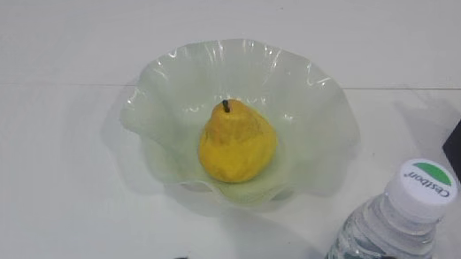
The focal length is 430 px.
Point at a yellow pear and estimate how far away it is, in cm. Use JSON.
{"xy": [237, 141], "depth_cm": 37.4}
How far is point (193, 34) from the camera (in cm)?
55.9
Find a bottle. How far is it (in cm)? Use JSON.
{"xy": [395, 224], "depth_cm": 23.7}
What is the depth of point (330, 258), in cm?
29.3
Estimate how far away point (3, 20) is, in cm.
51.7
